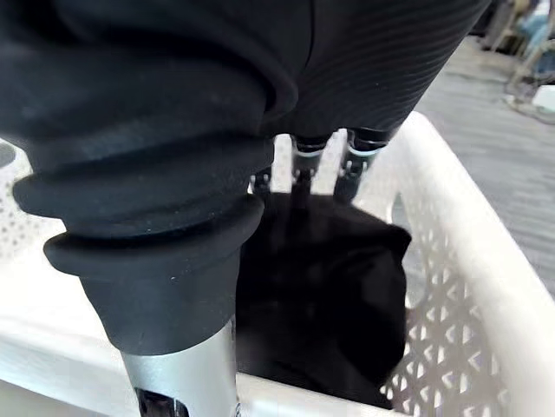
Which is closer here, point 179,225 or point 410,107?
point 179,225

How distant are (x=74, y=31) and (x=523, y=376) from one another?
0.567 ft

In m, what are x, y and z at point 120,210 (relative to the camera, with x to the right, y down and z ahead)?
(-0.029, -0.002, 0.051)

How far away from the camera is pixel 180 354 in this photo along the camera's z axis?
0.073m

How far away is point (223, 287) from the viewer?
0.234 ft

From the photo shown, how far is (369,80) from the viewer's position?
7.3cm

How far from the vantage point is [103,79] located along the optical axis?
39 millimetres

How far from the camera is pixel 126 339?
0.228ft

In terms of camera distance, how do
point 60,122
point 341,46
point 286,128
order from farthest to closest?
1. point 286,128
2. point 341,46
3. point 60,122

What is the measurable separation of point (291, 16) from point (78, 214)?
2.21 inches

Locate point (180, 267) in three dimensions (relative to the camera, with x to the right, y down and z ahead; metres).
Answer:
(-0.020, 0.011, 0.058)

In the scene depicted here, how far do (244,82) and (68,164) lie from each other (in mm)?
36

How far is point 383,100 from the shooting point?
0.265ft

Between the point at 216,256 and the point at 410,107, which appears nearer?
the point at 216,256

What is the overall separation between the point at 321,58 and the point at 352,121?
2.9 centimetres

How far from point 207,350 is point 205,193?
0.164ft

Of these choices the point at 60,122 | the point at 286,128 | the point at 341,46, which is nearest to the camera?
the point at 60,122

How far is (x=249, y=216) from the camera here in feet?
0.221

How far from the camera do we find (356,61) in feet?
0.217

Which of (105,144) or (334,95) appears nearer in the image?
(105,144)

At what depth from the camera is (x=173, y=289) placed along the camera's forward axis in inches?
2.45

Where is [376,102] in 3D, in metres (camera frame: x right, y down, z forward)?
(0.033, -0.036, 0.081)

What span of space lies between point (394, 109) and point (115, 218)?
87 mm
